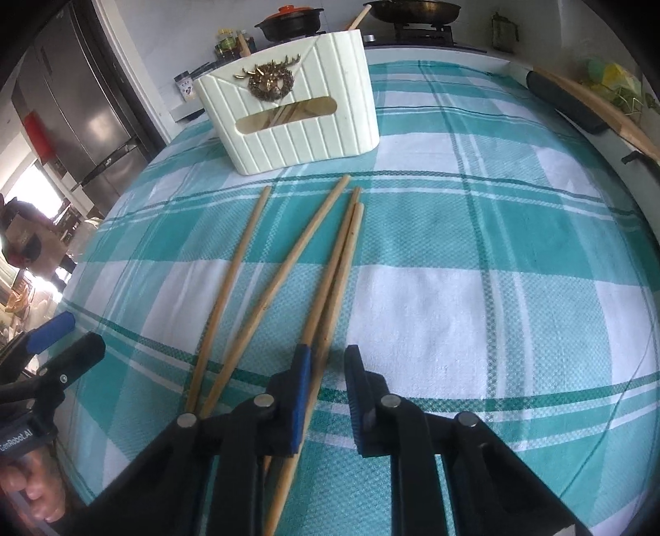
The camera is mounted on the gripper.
The range from the camera to the holder at 296,124 is 19.3 centimeters.
Relative to the camera, pixel 371,289 sits at a depth of 14.3 centimeters.
Pixel 318,100 sits deeper in the scene than pixel 439,367, by 6.1 centimeters.
